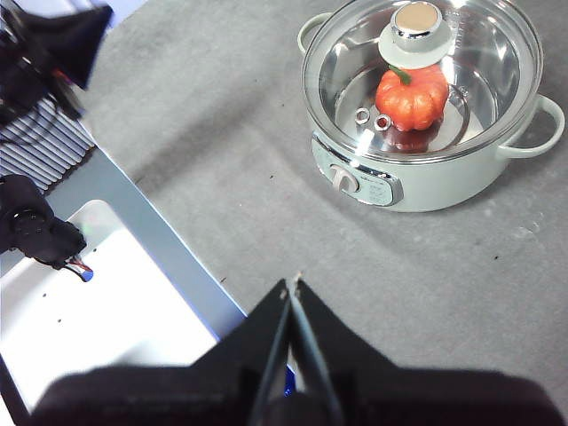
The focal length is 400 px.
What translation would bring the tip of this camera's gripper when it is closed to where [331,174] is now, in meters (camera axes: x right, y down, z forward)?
(0.046, -0.068, 0.316)

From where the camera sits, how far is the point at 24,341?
541 mm

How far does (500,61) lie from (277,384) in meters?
0.455

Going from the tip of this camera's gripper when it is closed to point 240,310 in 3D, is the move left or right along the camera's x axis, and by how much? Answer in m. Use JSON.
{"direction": "left", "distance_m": 0.062}

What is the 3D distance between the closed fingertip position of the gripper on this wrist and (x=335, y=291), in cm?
36.0

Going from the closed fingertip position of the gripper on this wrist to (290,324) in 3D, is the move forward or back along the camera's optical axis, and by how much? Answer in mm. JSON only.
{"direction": "back", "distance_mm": 20}

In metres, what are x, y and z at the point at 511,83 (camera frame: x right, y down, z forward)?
(0.228, -0.132, 0.415)

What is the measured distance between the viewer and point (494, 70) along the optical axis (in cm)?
44.8

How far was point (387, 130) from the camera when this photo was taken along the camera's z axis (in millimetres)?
498

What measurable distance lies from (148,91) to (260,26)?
0.732ft

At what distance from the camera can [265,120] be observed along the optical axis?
2.000 feet

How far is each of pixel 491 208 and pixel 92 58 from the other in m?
0.471

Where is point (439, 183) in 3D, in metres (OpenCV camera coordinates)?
(0.151, -0.029, 0.407)

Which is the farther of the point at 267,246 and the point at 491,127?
the point at 267,246

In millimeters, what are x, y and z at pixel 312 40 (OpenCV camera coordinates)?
(25, -198, 463)

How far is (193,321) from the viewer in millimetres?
503

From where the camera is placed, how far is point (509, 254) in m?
0.453

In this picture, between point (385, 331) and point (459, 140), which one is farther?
point (459, 140)

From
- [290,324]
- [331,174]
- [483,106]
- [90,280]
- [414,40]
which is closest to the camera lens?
[290,324]

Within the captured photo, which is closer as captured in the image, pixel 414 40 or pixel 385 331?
pixel 414 40

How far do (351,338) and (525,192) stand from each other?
470 millimetres

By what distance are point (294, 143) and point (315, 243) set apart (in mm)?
159

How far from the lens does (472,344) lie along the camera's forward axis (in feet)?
1.398

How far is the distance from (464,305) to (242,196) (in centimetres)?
31.3

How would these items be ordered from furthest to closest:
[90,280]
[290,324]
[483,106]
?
[90,280] > [483,106] > [290,324]

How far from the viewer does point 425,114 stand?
1.461ft

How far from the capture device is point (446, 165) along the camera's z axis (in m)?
0.380
